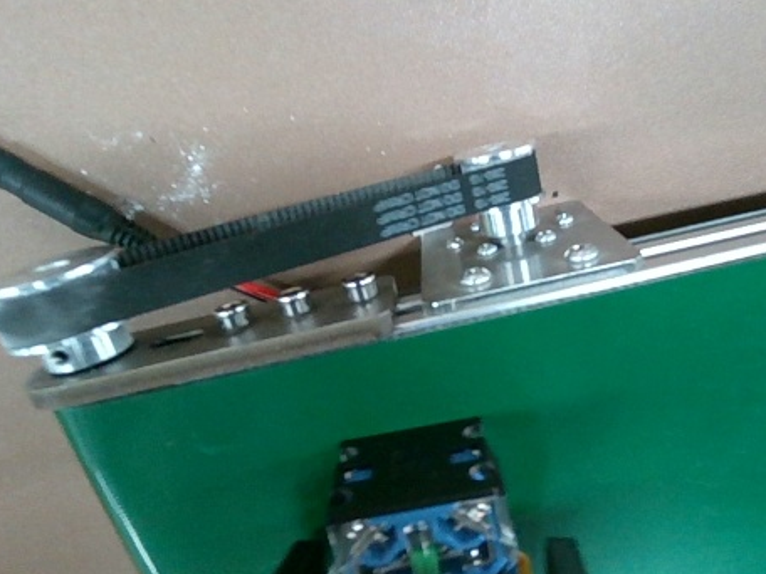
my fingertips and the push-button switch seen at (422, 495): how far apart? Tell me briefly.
roughly 4.6 centimeters
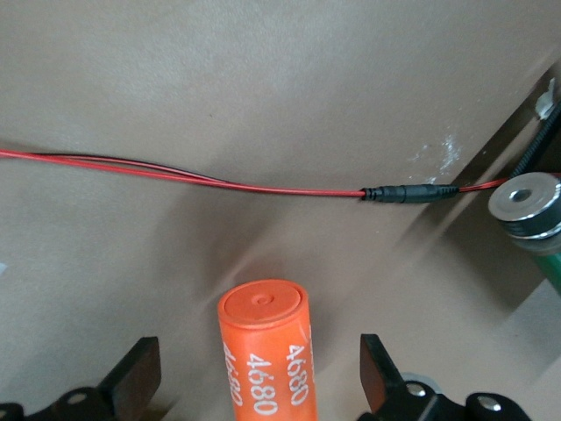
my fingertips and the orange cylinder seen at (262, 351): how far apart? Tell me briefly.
roughly 1.3 centimeters
